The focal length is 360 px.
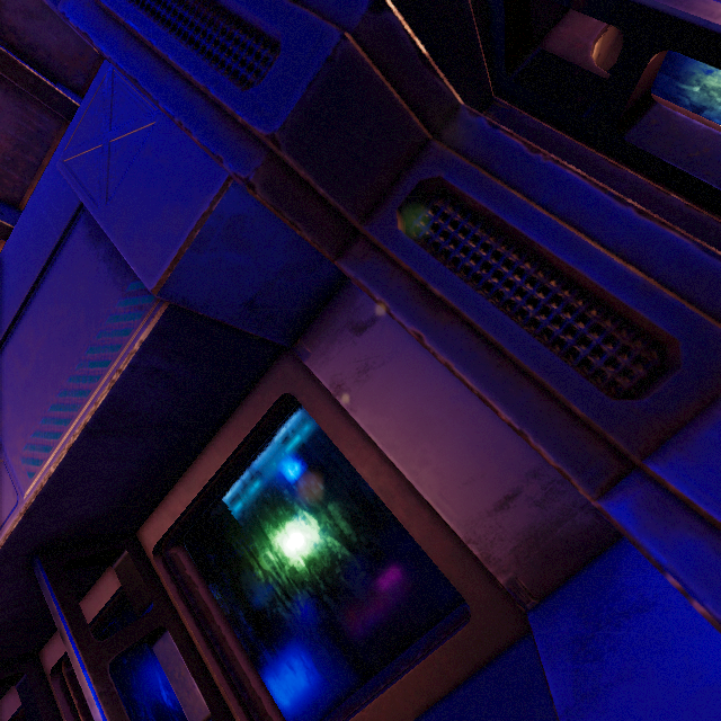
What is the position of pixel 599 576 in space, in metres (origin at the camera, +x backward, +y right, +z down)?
(-0.98, 0.65, 0.59)

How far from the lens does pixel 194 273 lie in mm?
1068

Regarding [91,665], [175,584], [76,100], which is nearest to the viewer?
[91,665]

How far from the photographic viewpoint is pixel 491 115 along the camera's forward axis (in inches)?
48.4

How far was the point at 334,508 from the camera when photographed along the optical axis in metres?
1.69

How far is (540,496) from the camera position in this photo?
1.10 m

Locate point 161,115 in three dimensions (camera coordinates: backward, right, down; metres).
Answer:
(-1.08, -0.60, -0.74)

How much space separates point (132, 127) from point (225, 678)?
229 centimetres

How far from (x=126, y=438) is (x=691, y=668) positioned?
1803mm

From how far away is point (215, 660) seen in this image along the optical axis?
171 centimetres

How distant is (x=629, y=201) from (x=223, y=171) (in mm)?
924

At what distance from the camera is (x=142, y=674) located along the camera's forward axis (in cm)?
208

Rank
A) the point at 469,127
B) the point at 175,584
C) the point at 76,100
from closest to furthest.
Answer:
the point at 469,127, the point at 76,100, the point at 175,584

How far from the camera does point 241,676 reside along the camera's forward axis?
5.65ft

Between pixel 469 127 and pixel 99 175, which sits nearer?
pixel 469 127

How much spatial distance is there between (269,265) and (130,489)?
1313 mm

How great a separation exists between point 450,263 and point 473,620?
1.24 metres

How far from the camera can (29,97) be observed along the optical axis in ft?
5.55

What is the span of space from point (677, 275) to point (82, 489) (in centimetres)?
206

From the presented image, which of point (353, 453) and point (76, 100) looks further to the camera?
point (76, 100)

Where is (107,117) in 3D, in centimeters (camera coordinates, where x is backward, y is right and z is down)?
(-119, -84, -80)

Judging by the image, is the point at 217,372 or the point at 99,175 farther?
the point at 217,372

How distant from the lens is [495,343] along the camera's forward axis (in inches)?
25.3
